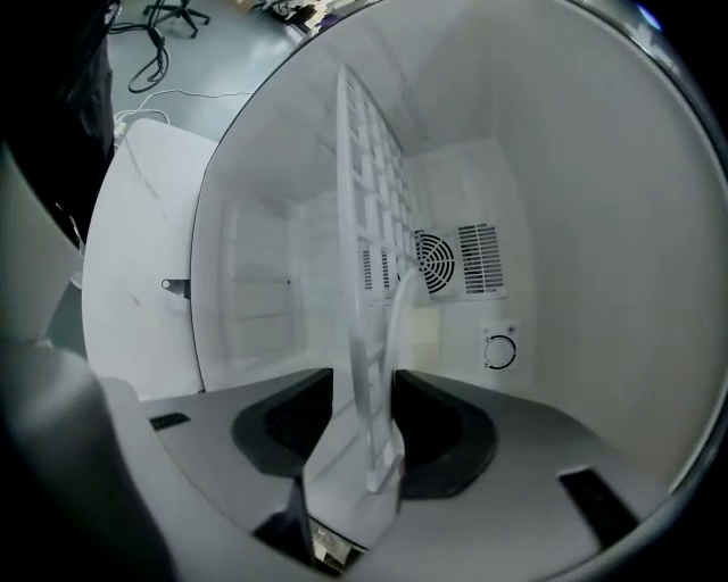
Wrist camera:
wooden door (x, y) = not found
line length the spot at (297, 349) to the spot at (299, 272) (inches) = 6
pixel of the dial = (498, 352)
